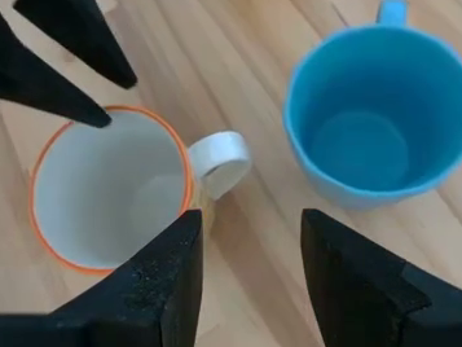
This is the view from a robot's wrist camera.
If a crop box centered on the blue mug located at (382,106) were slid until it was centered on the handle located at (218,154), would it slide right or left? left
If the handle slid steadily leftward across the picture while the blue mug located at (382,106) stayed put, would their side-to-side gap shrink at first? no
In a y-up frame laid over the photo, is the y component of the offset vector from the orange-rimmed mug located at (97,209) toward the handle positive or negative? positive
